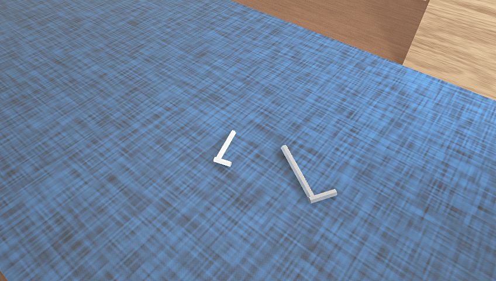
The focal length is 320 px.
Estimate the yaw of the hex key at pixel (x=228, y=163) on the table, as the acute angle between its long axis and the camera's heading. 21 degrees
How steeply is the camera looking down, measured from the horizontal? 48 degrees
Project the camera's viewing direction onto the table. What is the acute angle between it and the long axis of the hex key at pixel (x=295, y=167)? 19 degrees
